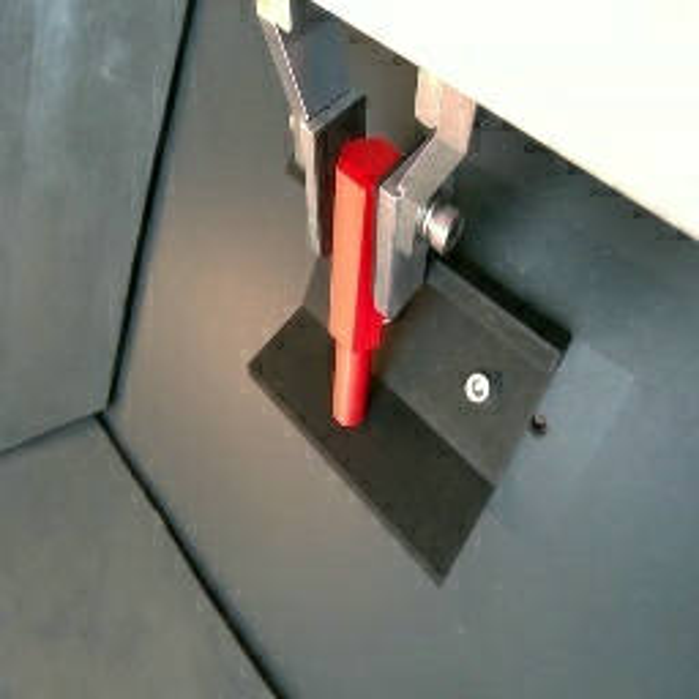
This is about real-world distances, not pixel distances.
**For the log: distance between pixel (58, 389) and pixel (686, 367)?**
It comes to 40.2 cm.

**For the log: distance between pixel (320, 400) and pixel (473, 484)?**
It comes to 7.6 cm.

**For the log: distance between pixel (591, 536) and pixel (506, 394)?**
It comes to 5.4 cm.

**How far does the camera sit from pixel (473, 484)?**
About 18.6 cm from the camera.

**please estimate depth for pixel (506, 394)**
Around 18.0 cm.

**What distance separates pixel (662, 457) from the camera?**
Roughly 15.8 cm.

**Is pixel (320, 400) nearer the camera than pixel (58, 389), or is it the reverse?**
Pixel (320, 400) is in front.

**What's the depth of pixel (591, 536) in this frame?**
About 17.2 cm from the camera.

